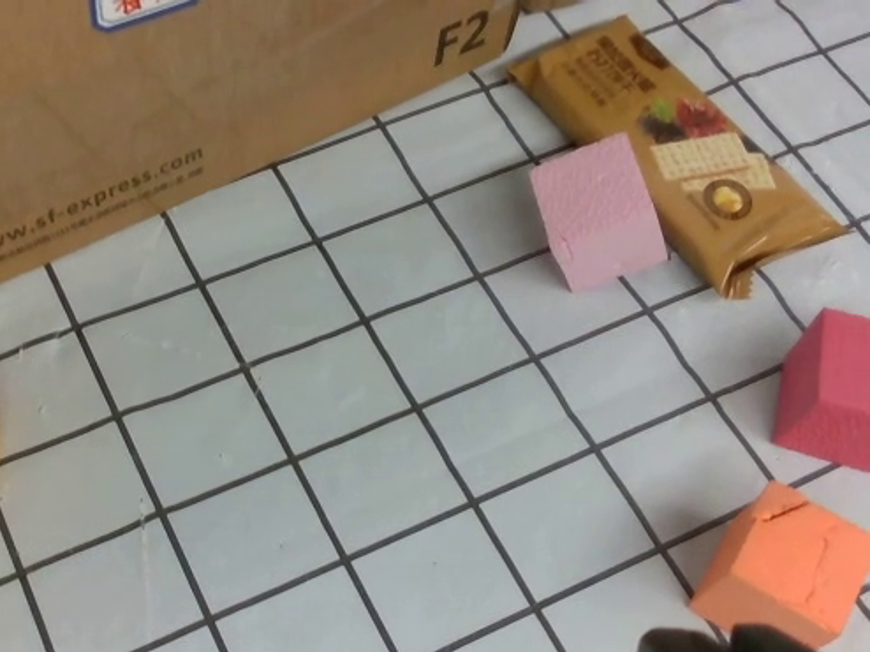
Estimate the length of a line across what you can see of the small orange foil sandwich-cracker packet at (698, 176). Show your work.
True span: about 12.5 cm
Edges: (564, 42), (778, 256)
Span in pixels = sqrt((778 - 564)^2 + (256 - 42)^2) = 303 px
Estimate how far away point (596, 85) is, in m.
0.429
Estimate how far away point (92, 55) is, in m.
0.319
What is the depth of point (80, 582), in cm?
34.1
